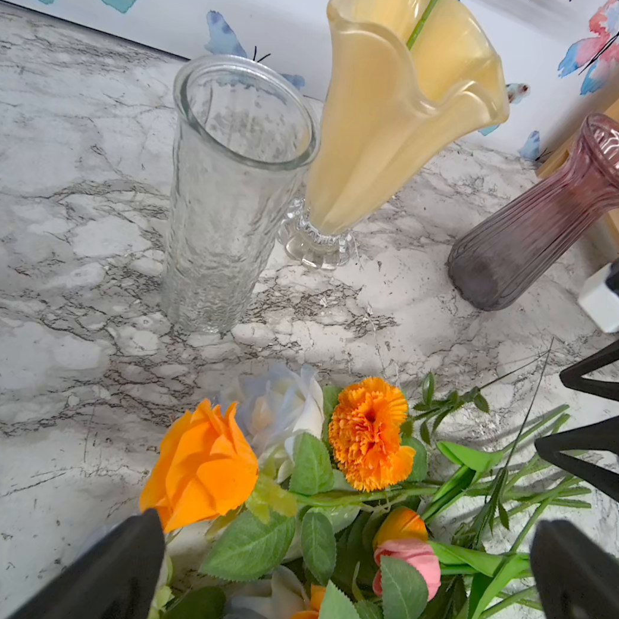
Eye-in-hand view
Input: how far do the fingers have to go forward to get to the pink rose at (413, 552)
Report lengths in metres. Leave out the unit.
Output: 0.087
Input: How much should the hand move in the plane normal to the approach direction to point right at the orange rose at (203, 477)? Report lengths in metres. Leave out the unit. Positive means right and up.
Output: [-0.074, -0.078]
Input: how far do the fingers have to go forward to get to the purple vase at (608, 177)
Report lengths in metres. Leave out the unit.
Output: 0.295
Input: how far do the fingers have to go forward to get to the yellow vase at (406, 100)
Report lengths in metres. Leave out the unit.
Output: 0.209
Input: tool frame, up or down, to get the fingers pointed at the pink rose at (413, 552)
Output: down
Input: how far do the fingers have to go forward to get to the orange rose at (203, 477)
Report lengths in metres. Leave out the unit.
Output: 0.086
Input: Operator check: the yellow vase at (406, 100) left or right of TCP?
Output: right
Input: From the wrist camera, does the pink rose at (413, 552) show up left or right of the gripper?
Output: right
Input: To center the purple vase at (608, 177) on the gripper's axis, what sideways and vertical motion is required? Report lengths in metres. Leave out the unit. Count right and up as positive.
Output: [0.227, 0.027]
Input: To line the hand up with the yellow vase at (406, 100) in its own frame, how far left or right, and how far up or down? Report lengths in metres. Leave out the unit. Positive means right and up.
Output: [0.037, 0.084]
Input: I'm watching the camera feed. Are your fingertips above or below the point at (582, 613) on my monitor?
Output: above
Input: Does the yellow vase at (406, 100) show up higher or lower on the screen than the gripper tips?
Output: higher
